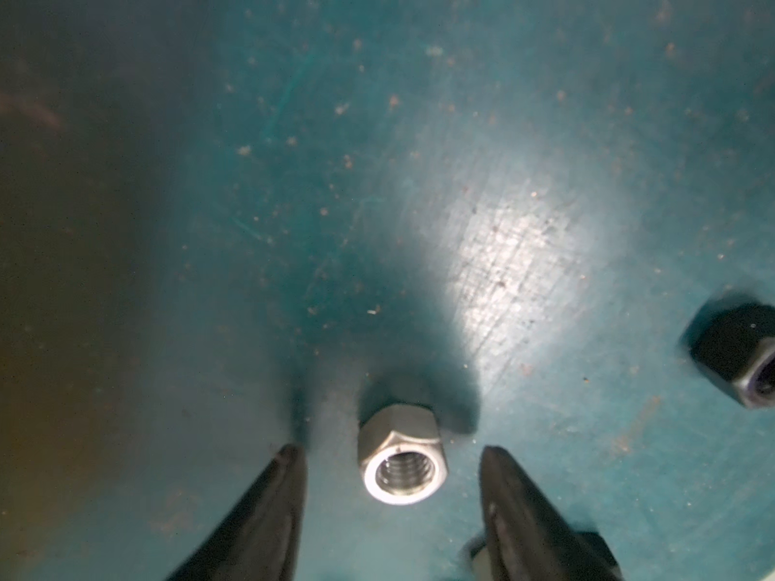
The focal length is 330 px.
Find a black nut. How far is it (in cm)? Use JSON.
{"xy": [759, 359], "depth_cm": 8.3}
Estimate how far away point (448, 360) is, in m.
0.090
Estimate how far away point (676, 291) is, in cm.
8.8
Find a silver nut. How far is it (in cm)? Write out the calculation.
Location: (402, 463)
Edge pixels: (359, 464), (441, 444)
Size in the image = sqrt((441 - 359)^2 + (464 - 444)^2) = 84 px
Real size ≈ 2.3 cm
Depth = focal length * real size / size in the image = 330 * 2.3 / 84 = 9.0 cm
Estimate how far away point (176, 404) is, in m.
0.088
